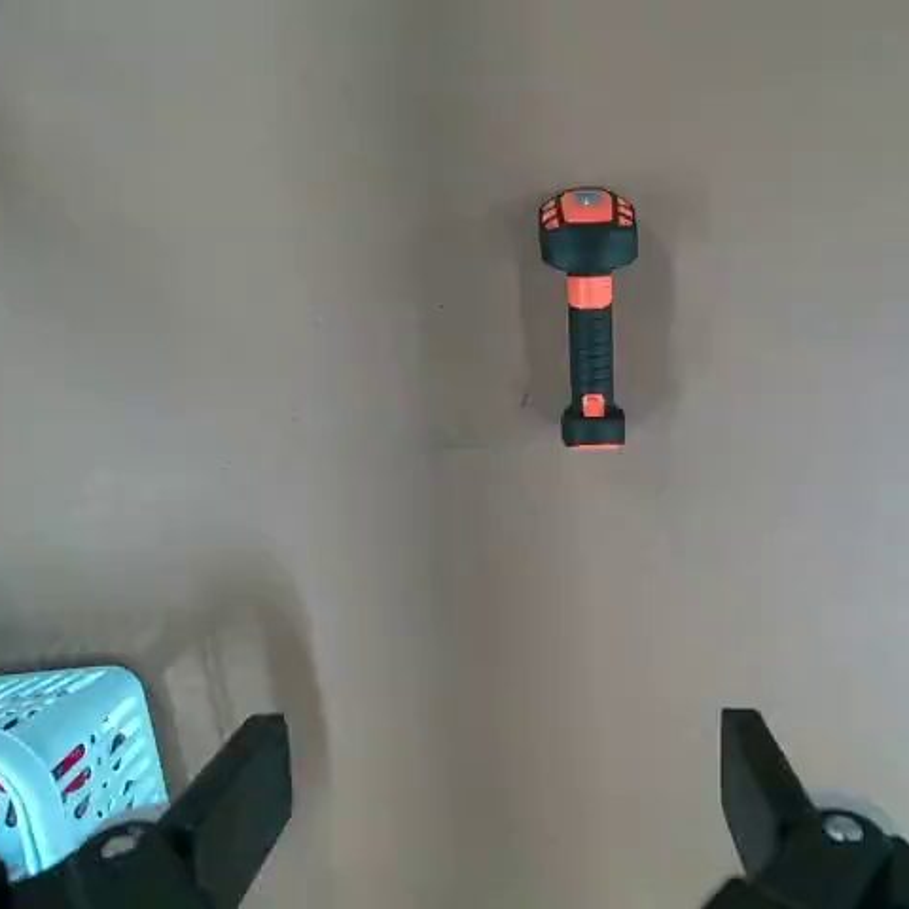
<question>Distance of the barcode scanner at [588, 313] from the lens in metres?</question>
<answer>0.522</answer>
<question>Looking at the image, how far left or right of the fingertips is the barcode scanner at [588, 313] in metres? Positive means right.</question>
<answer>+0.033</answer>
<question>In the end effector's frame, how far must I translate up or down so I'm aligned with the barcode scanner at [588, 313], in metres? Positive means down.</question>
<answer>-0.114</answer>
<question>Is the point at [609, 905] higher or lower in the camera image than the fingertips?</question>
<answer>lower</answer>
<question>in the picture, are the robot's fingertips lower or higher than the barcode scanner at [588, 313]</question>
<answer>lower</answer>
